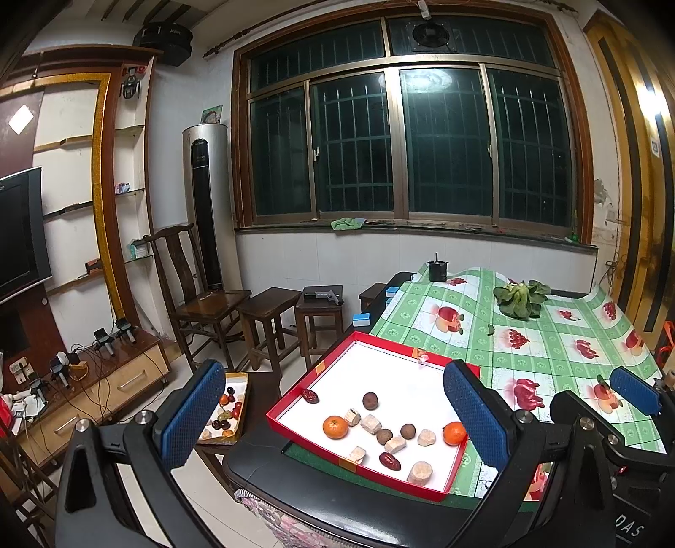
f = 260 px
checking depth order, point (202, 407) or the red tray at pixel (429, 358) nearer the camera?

Point (202, 407).

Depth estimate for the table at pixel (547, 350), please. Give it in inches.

16.6 inches.

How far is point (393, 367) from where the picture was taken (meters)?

0.442 meters.

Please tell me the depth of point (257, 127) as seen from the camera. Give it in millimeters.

1800 millimeters.

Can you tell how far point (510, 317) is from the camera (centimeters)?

59.0 centimeters.

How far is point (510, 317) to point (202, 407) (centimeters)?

73.6 centimeters.

